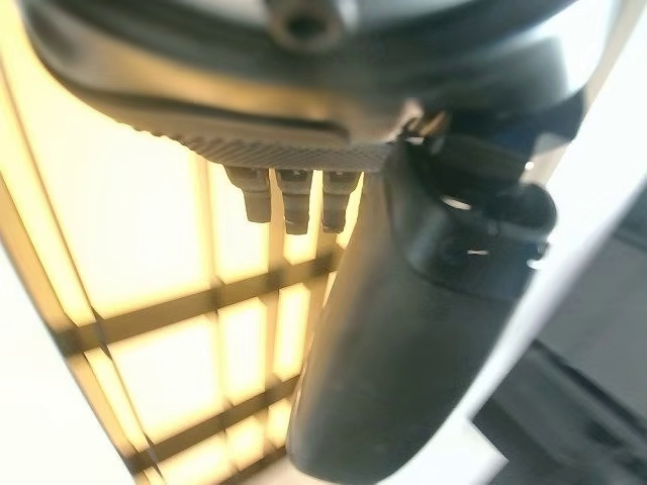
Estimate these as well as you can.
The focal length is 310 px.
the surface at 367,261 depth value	0.063 m
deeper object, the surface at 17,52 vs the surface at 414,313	the surface at 17,52
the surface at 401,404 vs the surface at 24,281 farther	the surface at 24,281
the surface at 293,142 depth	0.060 m
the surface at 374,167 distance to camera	0.071 m
